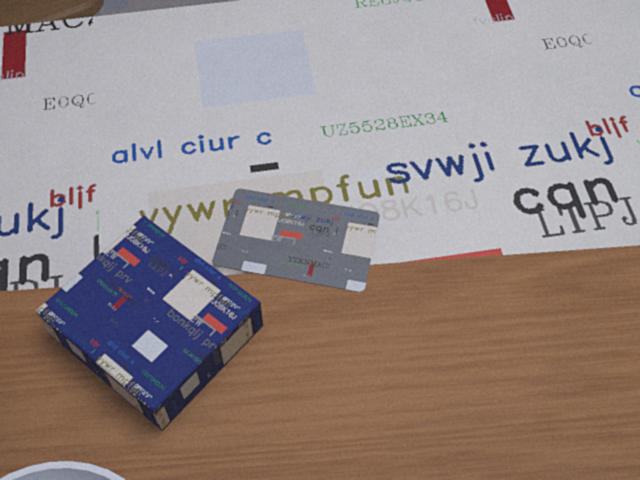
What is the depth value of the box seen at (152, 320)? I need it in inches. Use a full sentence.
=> The z-distance from the camera to the box seen at (152, 320) is 16.5 inches.
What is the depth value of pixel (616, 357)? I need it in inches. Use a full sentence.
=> The z-distance from the camera to pixel (616, 357) is 17.3 inches.
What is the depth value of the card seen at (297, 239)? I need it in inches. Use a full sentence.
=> The z-distance from the camera to the card seen at (297, 239) is 18.8 inches.
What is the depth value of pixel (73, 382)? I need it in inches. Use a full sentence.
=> The z-distance from the camera to pixel (73, 382) is 17.0 inches.
